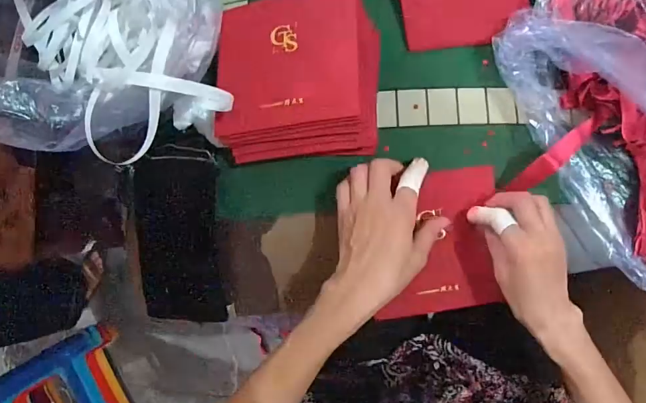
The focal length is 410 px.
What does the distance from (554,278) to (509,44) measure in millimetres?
235

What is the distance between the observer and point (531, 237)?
322 mm

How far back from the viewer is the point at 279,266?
1.440 ft

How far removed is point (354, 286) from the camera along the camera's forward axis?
0.342 meters

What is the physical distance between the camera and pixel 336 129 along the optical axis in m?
0.362

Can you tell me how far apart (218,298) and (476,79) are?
0.374 m

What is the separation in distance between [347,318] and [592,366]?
0.771 ft

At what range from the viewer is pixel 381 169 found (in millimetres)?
367

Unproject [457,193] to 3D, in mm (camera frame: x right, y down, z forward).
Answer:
(133, -10, 392)

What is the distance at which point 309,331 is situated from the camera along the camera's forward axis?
343 millimetres

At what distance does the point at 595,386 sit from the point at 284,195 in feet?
1.211

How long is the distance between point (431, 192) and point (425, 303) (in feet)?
0.377

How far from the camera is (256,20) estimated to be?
1.253ft

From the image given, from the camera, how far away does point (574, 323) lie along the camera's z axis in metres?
0.307

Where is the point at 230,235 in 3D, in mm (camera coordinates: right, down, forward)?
(-104, 36, 451)

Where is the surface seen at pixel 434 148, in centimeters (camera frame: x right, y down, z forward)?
(11.0, -5.4, 40.0)

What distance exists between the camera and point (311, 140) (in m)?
0.371
